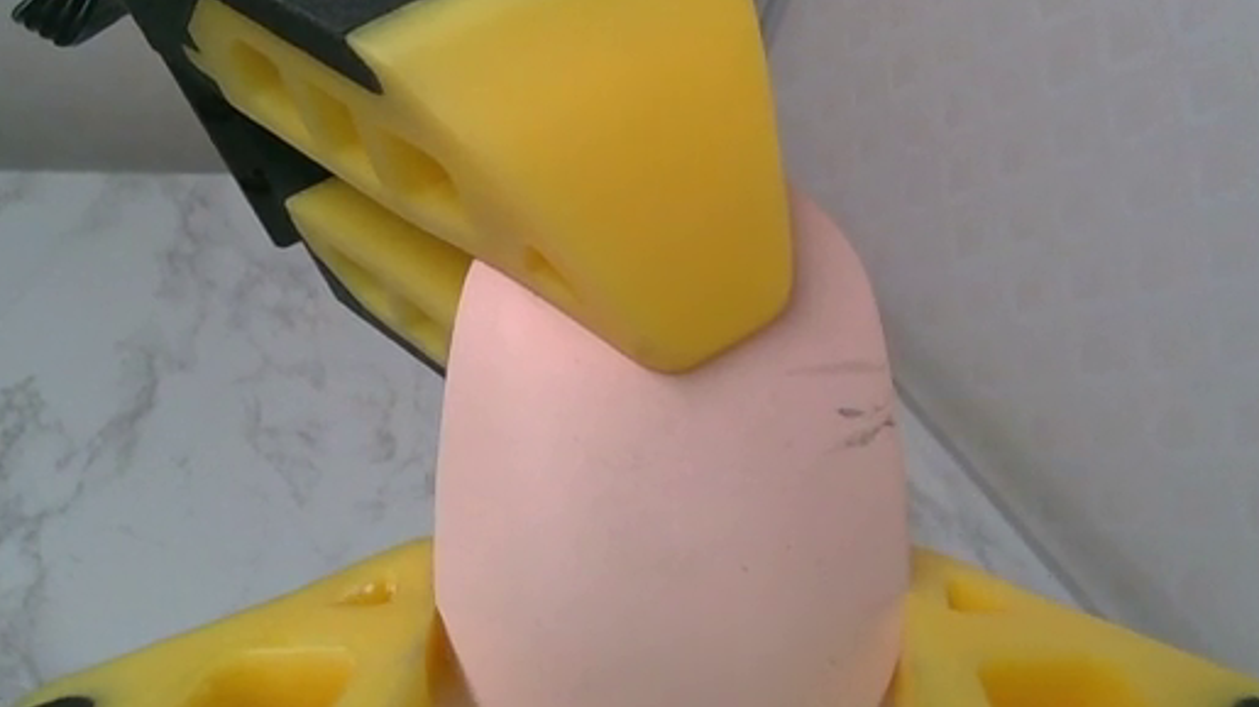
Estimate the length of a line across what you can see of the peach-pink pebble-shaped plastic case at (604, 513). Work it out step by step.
Real span ≈ 4.0 cm
Edges: (437, 523), (903, 497)
Span in pixels = √((903 - 437)² + (523 - 497)²) = 467 px
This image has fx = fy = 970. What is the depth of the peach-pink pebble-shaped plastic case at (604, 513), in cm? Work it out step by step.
Depth = focal length × real span / span in pixels = 970 × 4.0 / 467 = 8.3 cm
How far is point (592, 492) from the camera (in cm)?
7.9
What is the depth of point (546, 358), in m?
0.084
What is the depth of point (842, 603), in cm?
7.9
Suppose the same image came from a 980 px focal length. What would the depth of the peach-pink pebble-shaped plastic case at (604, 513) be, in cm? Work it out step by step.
Depth = focal length × real span / span in pixels = 980 × 4.0 / 467 = 8.4 cm
